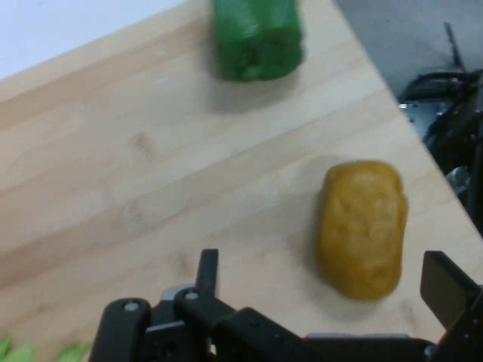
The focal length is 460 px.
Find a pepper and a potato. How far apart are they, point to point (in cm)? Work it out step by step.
Pepper: pixel (258, 38), depth: about 30.4 cm
Potato: pixel (361, 227), depth: about 28.1 cm
Gap across the image: about 13.8 cm
Depth gap = 30.4 - 28.1 = 2.3 cm
Distance = sqrt(gap across the image^2 + depth gap^2) = sqrt(13.8^2 + 2.3^2) = 14.0 cm
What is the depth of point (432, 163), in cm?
33.7
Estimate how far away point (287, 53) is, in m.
0.323
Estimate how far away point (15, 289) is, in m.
0.328
